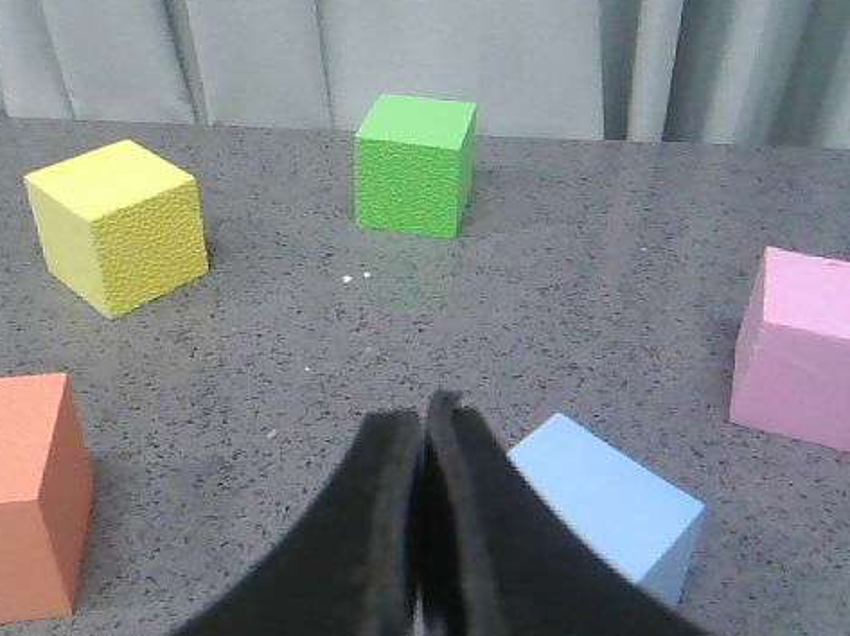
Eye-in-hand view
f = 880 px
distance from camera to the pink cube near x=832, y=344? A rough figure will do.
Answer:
about 0.36 meters
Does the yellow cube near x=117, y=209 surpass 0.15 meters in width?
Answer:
no
